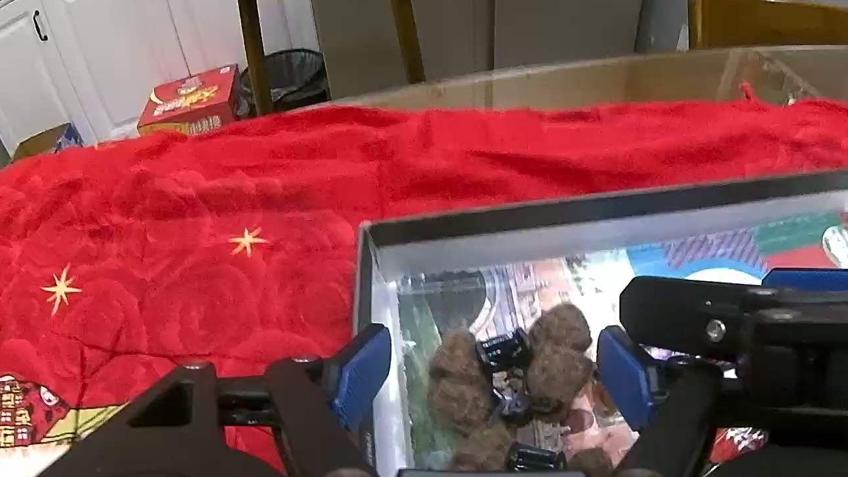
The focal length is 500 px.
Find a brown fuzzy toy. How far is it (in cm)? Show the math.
Position in the image: (555, 366)
Opposite edges: (533, 409), (573, 349)
Apparent span = √((573 - 533)² + (409 - 349)²) = 72 px
Physical span ≈ 2.3 cm
Distance = focal length · physical span / apparent span = 500 · 2.3 / 72 = 16.0 cm
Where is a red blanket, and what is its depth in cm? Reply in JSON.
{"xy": [231, 214], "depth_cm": 24.9}
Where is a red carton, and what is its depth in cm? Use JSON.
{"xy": [192, 102], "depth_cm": 126.2}
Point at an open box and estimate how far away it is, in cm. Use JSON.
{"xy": [628, 208], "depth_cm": 21.8}
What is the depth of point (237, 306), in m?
0.212
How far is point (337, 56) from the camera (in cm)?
118.2
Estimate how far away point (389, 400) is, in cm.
17.7
